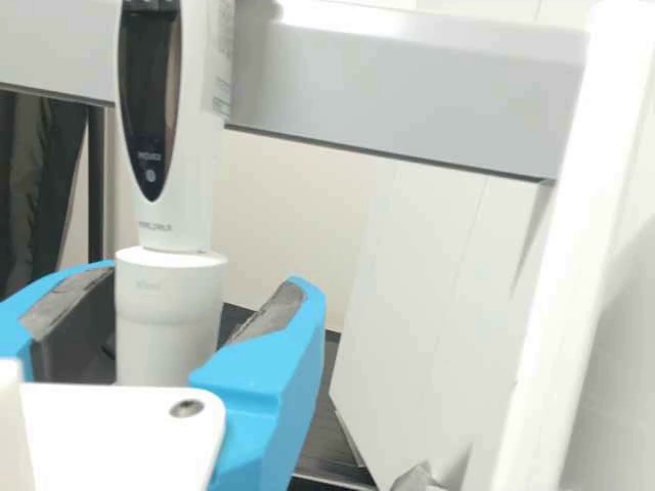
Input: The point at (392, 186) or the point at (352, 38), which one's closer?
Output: The point at (352, 38)
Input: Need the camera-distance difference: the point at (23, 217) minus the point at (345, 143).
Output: ~35.2 in
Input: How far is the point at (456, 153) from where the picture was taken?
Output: ~6.3 in
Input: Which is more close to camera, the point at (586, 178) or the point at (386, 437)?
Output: The point at (586, 178)
